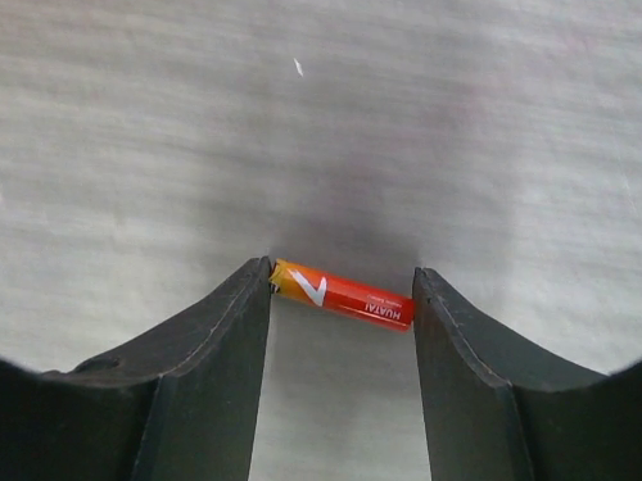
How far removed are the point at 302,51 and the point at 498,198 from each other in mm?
74

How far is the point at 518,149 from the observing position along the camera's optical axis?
0.148 meters

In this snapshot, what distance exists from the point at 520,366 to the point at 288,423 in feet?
0.329

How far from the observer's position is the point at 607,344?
0.499 feet

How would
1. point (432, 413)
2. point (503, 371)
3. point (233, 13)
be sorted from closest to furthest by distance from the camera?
point (503, 371)
point (432, 413)
point (233, 13)

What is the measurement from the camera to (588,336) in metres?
0.152

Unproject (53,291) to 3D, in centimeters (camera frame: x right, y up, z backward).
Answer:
(-8.1, -1.5, -15.8)

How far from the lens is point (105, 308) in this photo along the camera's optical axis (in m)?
0.158

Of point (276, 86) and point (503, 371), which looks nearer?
point (503, 371)

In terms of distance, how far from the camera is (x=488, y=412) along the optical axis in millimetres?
70

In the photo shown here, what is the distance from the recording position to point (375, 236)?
0.500 feet

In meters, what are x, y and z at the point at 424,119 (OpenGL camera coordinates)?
(0.031, 0.036, -0.149)

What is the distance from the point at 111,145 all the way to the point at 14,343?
0.222 ft

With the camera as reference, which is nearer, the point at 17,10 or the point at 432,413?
the point at 432,413

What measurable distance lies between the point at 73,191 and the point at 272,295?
0.068 meters

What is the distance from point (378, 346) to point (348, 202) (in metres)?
0.045

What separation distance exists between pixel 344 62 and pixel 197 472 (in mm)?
115

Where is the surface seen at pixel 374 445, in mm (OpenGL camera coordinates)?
(17, -64, -158)

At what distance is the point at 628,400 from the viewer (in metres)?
0.041

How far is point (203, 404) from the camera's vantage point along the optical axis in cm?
8.3

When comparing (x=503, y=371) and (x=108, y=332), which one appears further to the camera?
(x=108, y=332)

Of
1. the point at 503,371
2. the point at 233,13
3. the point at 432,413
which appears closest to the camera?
the point at 503,371

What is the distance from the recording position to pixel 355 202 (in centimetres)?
15.2
